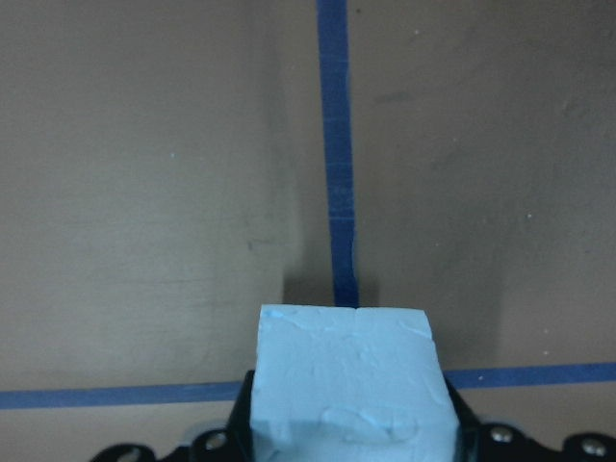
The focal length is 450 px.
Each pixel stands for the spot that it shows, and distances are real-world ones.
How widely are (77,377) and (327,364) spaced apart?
0.123 m

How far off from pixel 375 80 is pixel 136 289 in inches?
4.86

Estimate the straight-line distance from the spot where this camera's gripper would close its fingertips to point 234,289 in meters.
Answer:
0.059

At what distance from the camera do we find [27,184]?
0.554 ft

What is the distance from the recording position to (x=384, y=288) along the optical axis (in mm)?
180

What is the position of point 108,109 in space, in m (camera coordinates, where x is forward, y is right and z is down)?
(0.159, -0.072, -0.043)

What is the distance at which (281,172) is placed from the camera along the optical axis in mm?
166

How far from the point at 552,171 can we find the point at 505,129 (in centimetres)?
2.5

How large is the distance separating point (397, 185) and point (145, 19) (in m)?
0.104

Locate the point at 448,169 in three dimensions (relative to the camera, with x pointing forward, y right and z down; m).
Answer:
(0.164, 0.051, -0.022)

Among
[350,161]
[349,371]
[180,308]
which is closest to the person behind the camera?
[349,371]

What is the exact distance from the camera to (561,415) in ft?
0.654

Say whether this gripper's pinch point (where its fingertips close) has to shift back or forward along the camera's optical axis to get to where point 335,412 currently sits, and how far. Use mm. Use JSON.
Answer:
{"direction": "back", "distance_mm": 32}

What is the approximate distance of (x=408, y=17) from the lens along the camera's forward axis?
14.8 centimetres

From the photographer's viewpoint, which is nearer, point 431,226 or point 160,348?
point 431,226

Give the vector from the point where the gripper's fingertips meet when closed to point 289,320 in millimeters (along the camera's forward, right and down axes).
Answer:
(2, -19, -25)

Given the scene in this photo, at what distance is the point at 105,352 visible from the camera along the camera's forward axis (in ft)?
0.632

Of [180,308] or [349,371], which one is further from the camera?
[180,308]

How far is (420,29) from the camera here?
149 millimetres

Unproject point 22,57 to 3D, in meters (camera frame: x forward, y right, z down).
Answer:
(0.154, -0.100, -0.060)

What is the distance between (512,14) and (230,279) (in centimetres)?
13.8

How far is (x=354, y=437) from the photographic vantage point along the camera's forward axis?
125 mm

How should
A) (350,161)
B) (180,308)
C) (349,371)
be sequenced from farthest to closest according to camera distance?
(180,308) > (350,161) > (349,371)

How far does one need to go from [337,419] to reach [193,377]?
0.301 feet

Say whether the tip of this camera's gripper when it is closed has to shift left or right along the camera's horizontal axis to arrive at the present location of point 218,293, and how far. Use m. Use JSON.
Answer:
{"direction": "left", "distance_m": 0.049}

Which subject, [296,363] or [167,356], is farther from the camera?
[167,356]

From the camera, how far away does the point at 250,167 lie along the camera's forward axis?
0.165 meters
